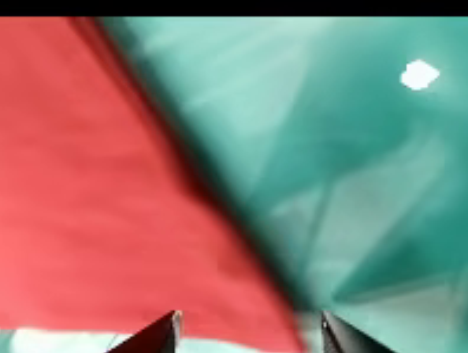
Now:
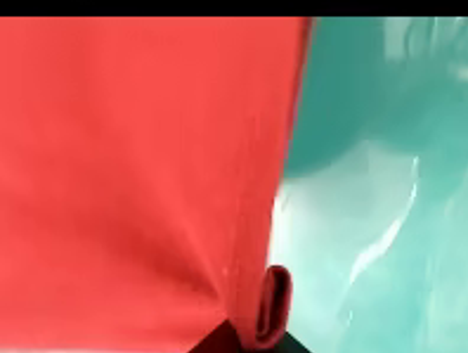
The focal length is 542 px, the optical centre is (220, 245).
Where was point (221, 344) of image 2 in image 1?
on the gripper
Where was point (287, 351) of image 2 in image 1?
on the gripper
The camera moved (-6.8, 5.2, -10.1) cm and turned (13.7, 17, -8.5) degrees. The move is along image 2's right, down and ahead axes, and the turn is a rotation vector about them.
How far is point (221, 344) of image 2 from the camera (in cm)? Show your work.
In image 1: it moves with the camera, so can't triangulate
Estimated depth ≈ 13.7 cm
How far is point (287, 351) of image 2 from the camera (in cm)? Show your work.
In image 1: it moves with the camera, so can't triangulate
Estimated depth ≈ 13.1 cm
